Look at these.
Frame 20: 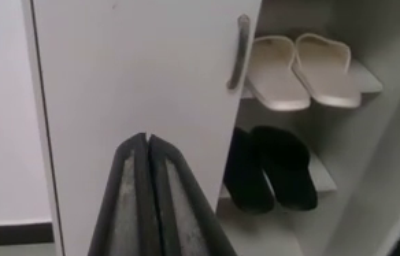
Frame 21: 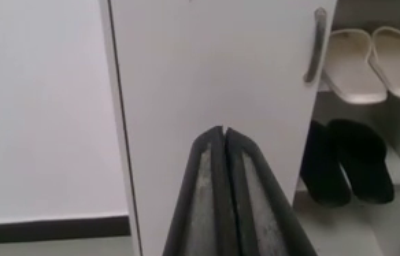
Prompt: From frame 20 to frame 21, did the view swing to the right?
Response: no

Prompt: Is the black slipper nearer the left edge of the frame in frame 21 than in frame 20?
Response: no

